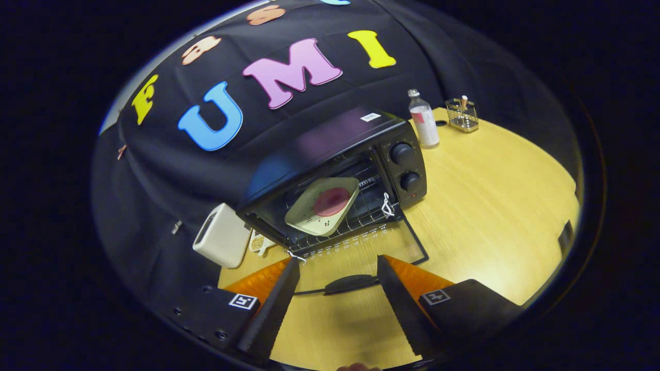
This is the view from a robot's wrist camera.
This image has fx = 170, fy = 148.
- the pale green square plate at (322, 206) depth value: 323 mm.
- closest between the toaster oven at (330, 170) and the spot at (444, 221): The toaster oven at (330, 170).
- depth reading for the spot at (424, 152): 436 mm.
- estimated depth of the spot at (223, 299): 56 mm.
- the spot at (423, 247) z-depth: 260 mm.
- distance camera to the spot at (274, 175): 282 mm.
